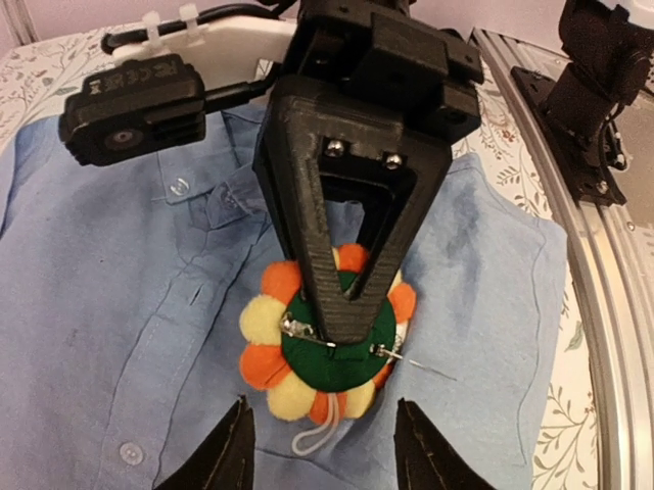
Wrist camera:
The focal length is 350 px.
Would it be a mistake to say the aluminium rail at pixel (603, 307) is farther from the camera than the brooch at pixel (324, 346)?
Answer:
No
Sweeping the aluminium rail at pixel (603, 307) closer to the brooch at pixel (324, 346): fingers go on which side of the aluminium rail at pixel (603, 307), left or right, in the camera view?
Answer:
Right
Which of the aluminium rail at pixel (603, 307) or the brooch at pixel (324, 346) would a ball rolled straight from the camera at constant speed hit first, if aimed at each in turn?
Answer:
The brooch
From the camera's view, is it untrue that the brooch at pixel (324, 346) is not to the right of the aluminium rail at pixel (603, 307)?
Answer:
No
